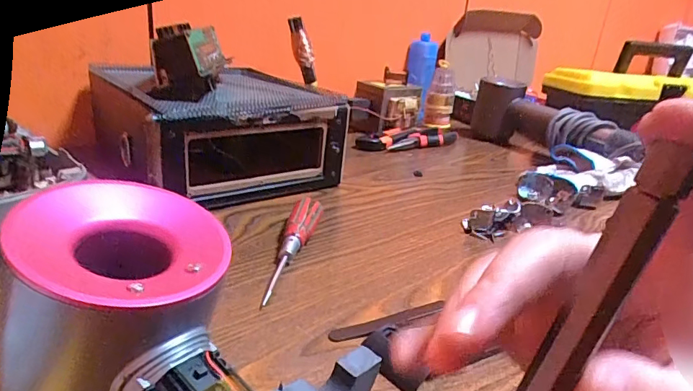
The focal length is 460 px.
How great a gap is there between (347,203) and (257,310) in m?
0.203

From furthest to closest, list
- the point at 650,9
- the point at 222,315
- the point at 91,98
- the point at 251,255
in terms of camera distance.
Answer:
1. the point at 650,9
2. the point at 91,98
3. the point at 251,255
4. the point at 222,315

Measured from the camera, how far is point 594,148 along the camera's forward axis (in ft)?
2.092

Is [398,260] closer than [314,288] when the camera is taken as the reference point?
No

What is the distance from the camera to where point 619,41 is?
4.456 feet

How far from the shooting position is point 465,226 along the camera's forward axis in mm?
458

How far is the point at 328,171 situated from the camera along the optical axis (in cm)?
50.7

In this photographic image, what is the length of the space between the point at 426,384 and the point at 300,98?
0.989ft

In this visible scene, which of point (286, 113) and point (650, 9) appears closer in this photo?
point (286, 113)

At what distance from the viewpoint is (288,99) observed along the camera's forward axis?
449 millimetres

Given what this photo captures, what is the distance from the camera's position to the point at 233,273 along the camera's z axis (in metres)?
0.341

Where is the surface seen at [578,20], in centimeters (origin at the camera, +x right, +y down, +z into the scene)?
(61.5, -46.2, 121.0)

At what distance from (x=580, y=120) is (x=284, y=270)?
1.639 ft

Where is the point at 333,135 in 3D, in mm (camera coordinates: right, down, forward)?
(-14, -64, 490)

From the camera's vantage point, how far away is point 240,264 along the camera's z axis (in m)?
0.352

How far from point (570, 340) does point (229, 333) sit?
21.9cm

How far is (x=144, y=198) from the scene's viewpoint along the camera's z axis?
0.202 m

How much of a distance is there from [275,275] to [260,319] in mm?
50

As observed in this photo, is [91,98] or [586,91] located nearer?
[91,98]

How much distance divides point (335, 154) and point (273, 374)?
28.2cm

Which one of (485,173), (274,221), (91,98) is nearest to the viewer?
(274,221)

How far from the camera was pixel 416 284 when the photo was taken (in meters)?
0.355

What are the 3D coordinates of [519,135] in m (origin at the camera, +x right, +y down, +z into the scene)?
(0.291, -0.101, 0.770)
